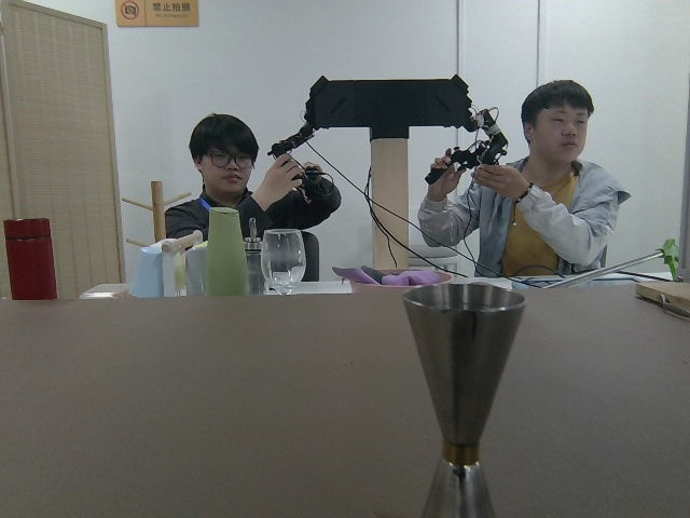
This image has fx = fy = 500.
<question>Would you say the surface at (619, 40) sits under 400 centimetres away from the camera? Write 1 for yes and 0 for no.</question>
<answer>1</answer>
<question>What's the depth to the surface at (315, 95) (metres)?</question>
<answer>1.312 metres</answer>
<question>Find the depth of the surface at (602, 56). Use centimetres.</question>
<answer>260.0 centimetres</answer>
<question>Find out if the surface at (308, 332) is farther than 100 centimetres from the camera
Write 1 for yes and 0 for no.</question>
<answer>0</answer>
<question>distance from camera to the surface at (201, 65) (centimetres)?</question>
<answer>249.3 centimetres</answer>
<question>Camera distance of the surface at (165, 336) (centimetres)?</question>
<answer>56.4 centimetres</answer>
